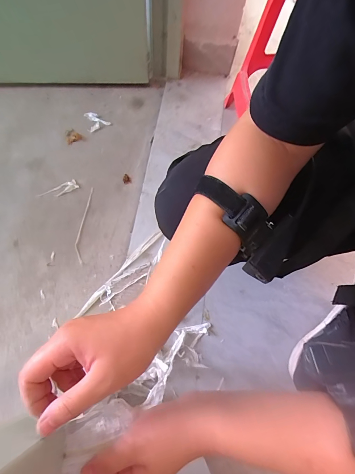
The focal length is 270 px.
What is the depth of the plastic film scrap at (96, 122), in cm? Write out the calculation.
Edge pixels: (89, 131), (111, 123)
Physical size ≈ 7.7 cm
Apparent size = √((111 − 89)² + (131 − 123)²) = 23 px
Depth = focal length × physical size / apparent size = 270 × 7.7 / 23 = 90.4 cm
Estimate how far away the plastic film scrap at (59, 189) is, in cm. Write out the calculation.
Edge pixels: (38, 196), (75, 180)
Physical size ≈ 11.7 cm
Apparent size = √((75 − 38)² + (196 − 180)²) = 40 px
Depth = focal length × physical size / apparent size = 270 × 11.7 / 40 = 79.0 cm
